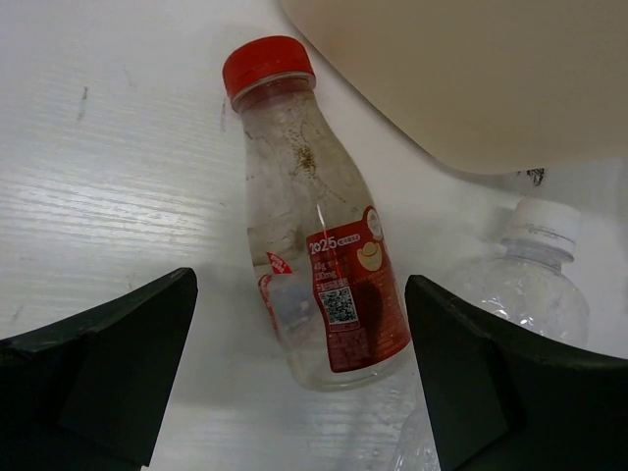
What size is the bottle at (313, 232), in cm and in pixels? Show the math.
Actual size ≈ 14.6 cm
Endpoints: (262, 38), (354, 386)
Apparent size = sqrt((354 - 262)^2 + (386 - 38)^2) = 360 px
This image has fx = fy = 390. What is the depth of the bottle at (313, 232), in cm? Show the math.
Distance = focal length * actual size / apparent size = 390 * 14.6 / 360 = 15.8 cm
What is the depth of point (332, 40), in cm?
17.4
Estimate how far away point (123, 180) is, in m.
0.183
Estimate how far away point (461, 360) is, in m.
0.094
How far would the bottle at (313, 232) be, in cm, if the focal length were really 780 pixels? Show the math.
Distance = focal length * actual size / apparent size = 780 * 14.6 / 360 = 31.6 cm
